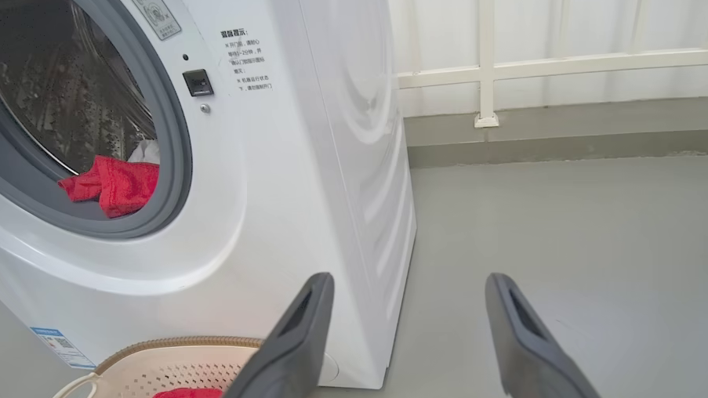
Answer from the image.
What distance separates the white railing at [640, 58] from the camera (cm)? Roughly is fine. Approx. 107 cm
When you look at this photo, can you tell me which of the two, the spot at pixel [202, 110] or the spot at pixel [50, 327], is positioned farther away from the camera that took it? The spot at pixel [50, 327]
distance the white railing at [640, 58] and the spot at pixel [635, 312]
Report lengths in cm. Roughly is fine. Approx. 84 cm
